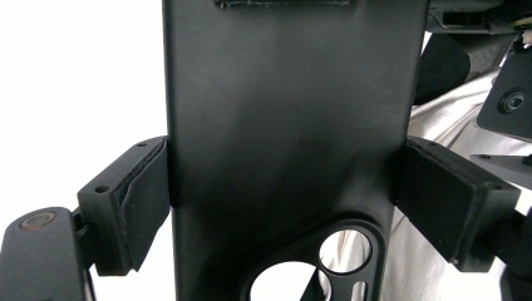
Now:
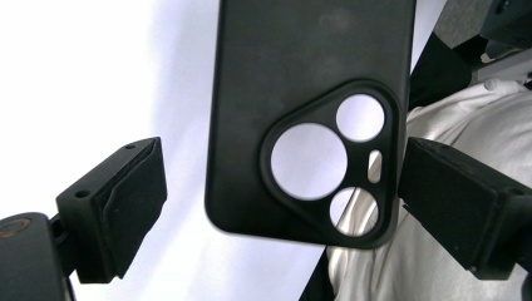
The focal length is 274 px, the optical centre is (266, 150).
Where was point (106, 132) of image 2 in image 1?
[57, 177]
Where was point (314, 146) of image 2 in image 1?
hidden
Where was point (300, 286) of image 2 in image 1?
out of view
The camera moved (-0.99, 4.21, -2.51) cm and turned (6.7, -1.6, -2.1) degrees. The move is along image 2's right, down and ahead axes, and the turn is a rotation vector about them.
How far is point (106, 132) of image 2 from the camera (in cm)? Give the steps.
In image 1: (57, 177)
Lens distortion: small
Without the rotation = (57, 177) rotated by (-6.7, 1.6, 2.1) degrees = (64, 201)
Shift in y = 201 - 132 = 69 px
Pixels from centre = 201 - 150 = 51 px
Depth = (focal length * move down - pixels from centre * move ahead) / shift = (274 * 4.21 - 51 * (-2.51)) / 69 = (1153.54 - (-128.01)) / 69 = 1281.55 / 69 = 18.6 cm
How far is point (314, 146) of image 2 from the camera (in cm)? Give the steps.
In image 1: hidden, so can't triangulate
Estimated depth: about 22.2 cm
